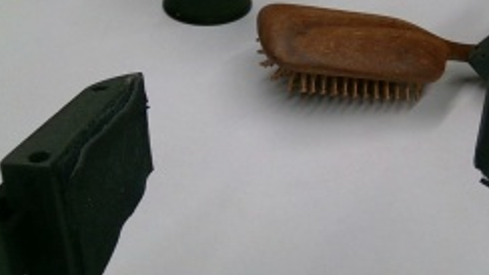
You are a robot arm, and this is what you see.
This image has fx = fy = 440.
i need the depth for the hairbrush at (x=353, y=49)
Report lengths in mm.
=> Around 296 mm.
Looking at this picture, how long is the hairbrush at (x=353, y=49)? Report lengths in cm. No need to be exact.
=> It comes to about 13 cm.
